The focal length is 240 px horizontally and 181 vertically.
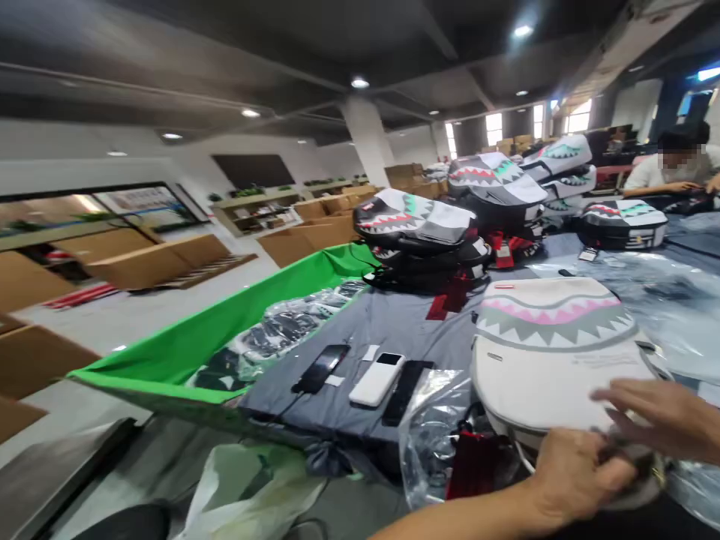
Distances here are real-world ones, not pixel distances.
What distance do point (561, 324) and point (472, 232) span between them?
50.2cm

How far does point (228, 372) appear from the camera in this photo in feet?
6.142

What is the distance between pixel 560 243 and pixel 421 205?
74.5 cm

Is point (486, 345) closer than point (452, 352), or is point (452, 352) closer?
point (486, 345)

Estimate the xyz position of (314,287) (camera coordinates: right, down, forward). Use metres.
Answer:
(-0.441, 0.250, 2.918)

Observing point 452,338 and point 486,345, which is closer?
point 486,345

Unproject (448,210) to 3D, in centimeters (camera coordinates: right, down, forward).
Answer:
(35.2, -32.8, 91.5)

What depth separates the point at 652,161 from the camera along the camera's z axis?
0.962 meters

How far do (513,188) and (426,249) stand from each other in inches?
20.23

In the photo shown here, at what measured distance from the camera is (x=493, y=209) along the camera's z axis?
34.30 inches

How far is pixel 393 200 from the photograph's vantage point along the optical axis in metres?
0.981

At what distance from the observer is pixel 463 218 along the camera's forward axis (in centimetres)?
89.0

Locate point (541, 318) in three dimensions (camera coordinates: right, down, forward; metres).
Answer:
(0.388, 0.146, 0.421)

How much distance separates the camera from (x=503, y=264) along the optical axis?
86.0cm

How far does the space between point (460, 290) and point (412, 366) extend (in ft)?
1.167

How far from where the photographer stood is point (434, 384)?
483mm

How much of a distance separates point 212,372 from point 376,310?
5.311 feet

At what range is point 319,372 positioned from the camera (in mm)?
687

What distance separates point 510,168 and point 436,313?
90.2cm

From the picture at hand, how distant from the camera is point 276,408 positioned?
64.9cm
